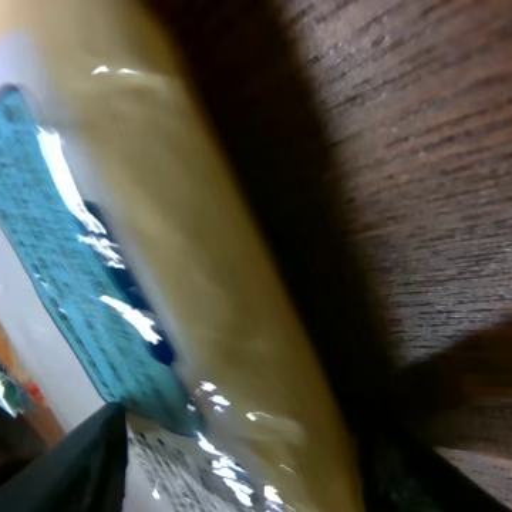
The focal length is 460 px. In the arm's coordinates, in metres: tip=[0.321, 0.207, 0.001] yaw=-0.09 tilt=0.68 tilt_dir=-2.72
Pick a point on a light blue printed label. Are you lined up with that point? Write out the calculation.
Light blue printed label: at (61, 243)
Where the gripper would land if it went straight down: (244, 424)
Error right in the picture: about -0.036 m
Error up in the picture: about 0.036 m
Picture right, in the arm's axes = (cos(yaw), sin(yaw)) = (cos(-0.09), sin(-0.09)) = (0.996, -0.090)
Picture up, in the arm's axes = (-sin(yaw), cos(yaw)) = (0.090, 0.996)
Move = error right * picture right + error up * picture up = -0.036 * (0.996, -0.090) + 0.036 * (0.090, 0.996) = (-0.033, 0.039) m
Goal = tip + move = (0.321, 0.207) + (-0.033, 0.039) = (0.288, 0.246) m
Distance to move = sqrt((-0.033)^2 + 0.039^2) = 0.051 m
Lined up (within 0.02 m)? 0.051 >= 0.02, so no
